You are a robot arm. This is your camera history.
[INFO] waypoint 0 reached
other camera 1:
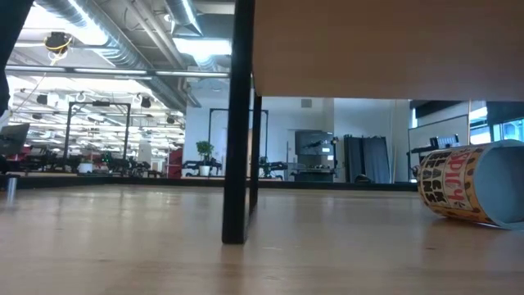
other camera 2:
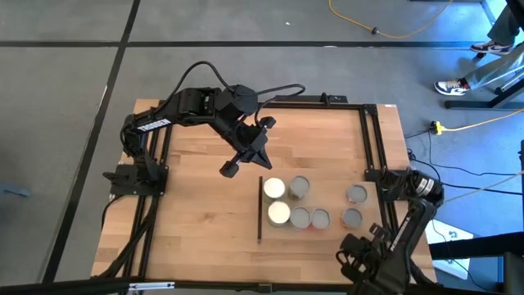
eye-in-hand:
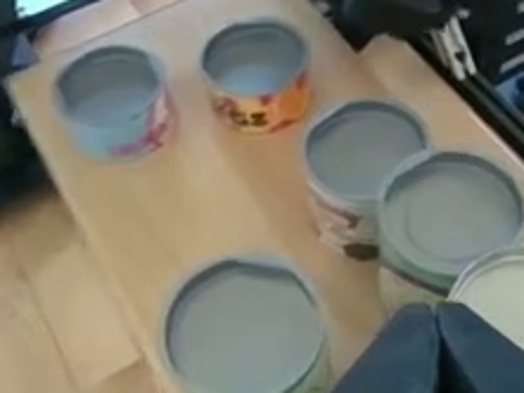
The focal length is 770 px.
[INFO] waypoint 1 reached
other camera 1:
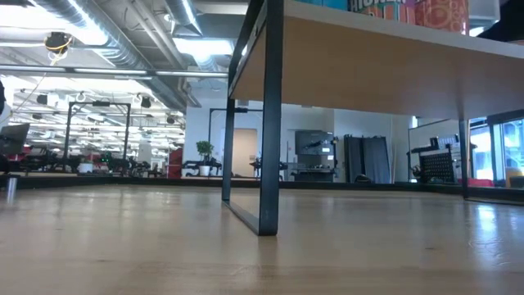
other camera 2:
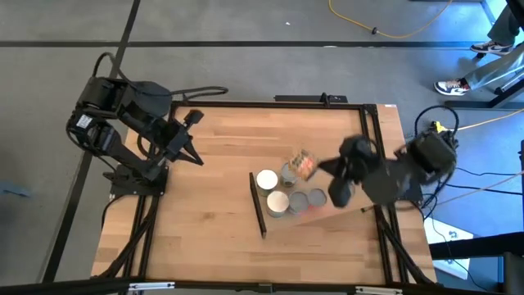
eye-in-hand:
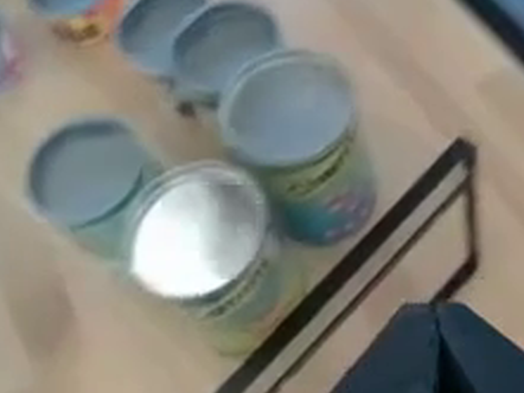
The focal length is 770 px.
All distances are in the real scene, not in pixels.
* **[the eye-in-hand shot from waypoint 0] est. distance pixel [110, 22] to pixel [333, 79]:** 0.35 metres
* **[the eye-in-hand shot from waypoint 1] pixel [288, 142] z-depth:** 0.37 metres
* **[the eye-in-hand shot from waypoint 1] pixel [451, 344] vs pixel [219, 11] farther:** pixel [219, 11]
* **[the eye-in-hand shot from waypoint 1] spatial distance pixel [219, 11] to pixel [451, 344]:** 0.38 metres
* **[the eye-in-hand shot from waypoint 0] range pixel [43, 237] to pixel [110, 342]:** 0.11 metres
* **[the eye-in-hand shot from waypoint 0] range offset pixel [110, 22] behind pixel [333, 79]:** 0.28 metres
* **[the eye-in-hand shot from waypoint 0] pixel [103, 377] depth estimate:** 0.55 metres
